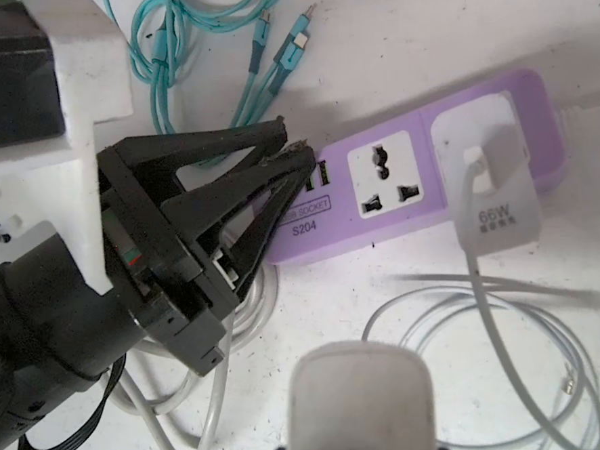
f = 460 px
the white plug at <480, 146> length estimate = 5.0 centimeters
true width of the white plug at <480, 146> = 2.9 centimeters
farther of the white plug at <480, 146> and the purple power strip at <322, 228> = the purple power strip
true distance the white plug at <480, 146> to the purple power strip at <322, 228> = 10.3 centimeters
